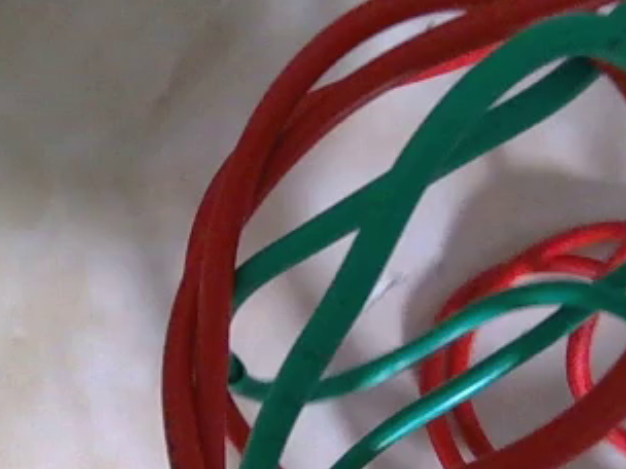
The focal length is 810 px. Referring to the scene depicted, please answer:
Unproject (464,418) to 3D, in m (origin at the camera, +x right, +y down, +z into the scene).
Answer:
(0.023, 0.028, 0.126)

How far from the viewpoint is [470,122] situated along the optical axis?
0.230 ft

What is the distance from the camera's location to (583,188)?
0.145 metres

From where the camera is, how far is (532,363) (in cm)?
13.4

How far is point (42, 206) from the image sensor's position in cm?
12.2

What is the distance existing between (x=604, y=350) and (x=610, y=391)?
77 mm

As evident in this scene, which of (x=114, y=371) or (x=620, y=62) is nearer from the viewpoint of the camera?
(x=620, y=62)

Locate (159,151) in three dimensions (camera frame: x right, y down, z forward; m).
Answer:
(-0.025, -0.013, 0.129)

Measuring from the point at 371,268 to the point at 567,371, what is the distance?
7.4 centimetres

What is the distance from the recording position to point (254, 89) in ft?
0.445

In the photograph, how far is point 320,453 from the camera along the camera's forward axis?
0.400 ft

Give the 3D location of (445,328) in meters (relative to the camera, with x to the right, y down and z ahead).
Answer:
(0.020, 0.014, 0.126)

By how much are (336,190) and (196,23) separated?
0.119 ft

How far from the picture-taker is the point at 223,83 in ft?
0.442

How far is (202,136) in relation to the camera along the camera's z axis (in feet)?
0.431

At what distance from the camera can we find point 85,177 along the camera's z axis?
12.5 centimetres

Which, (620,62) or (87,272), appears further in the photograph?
(87,272)

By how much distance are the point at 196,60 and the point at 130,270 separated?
37mm

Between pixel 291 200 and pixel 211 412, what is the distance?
2.29 inches
